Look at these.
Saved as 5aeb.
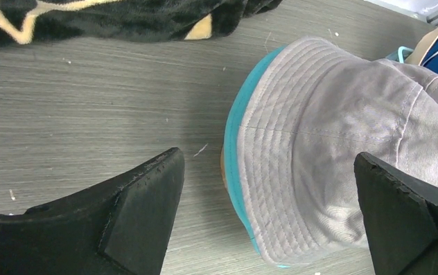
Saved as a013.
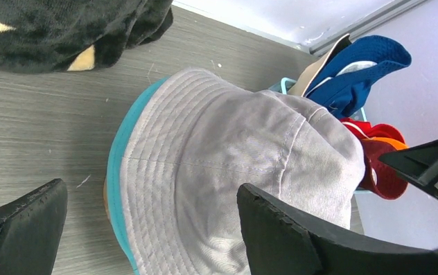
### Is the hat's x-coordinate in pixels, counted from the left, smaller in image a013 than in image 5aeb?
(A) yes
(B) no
A

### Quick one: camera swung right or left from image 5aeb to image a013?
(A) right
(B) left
A

